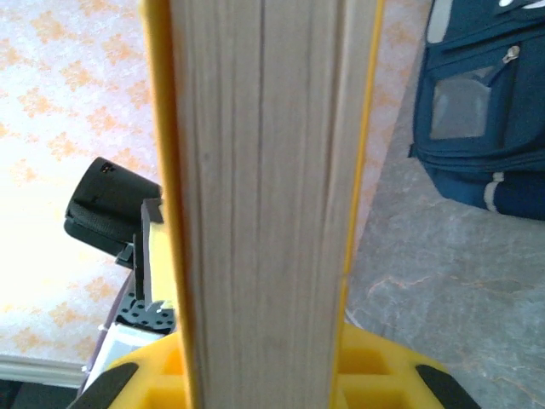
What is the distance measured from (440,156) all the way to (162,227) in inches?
15.13

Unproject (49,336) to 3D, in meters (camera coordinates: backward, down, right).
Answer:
(-0.717, 0.294, -0.492)

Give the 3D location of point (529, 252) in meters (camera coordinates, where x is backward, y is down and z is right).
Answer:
(-0.360, 0.056, 0.277)

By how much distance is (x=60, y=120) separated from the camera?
65.0 cm

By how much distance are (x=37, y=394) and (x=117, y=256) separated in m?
0.72

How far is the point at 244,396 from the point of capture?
0.06 m

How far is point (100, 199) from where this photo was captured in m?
0.25

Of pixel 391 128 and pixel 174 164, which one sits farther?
pixel 391 128

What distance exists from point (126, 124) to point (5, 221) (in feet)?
1.02

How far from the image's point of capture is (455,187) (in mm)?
422

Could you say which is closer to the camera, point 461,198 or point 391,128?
point 461,198

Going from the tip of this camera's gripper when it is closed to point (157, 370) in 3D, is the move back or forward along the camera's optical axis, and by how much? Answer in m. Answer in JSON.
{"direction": "back", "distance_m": 0.032}

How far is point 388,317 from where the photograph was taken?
57.3cm

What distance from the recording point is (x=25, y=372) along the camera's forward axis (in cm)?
71.7

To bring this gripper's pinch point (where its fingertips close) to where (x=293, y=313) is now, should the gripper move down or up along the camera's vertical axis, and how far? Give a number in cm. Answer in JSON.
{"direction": "up", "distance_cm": 1.7}

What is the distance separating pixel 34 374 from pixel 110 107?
601 mm

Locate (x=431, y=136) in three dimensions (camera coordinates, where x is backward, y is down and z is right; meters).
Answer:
(-0.435, -0.085, 0.204)

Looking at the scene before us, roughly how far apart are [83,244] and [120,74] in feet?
1.17

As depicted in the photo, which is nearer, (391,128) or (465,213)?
(465,213)

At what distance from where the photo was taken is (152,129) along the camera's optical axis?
0.68 metres

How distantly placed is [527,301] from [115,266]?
709 millimetres

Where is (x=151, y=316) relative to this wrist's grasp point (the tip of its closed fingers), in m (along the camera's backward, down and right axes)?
(-0.223, 0.075, -0.120)

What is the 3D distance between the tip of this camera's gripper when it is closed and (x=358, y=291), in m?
0.64

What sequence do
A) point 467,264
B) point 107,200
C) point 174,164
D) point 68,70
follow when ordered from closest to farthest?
point 174,164, point 107,200, point 467,264, point 68,70

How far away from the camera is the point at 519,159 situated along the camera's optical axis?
1.086 feet

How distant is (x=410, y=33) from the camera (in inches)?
29.22

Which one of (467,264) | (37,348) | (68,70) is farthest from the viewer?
(37,348)
